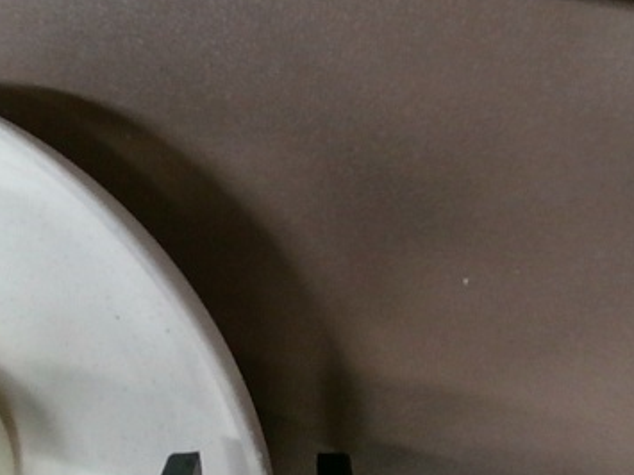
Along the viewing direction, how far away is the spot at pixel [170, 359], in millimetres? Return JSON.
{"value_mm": 164}
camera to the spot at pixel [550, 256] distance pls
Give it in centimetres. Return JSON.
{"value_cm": 13.5}
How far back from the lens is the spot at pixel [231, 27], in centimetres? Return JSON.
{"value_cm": 14.2}
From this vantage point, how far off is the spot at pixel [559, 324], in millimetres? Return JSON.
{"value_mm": 139}
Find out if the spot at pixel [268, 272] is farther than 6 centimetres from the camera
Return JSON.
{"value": true}
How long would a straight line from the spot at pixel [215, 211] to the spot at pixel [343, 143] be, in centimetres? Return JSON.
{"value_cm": 3.4}
